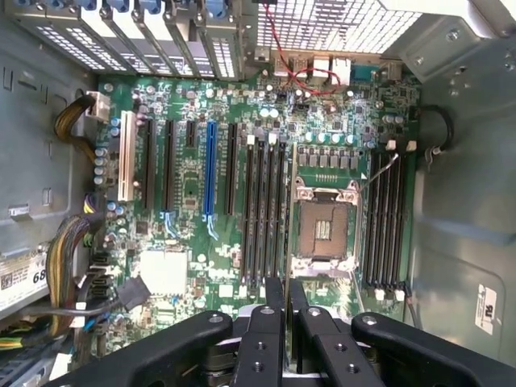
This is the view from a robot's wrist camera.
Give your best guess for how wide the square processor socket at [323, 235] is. 4.7 cm.
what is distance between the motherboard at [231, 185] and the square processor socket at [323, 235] 10.5 cm.
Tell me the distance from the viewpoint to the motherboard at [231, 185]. 30.9 cm.
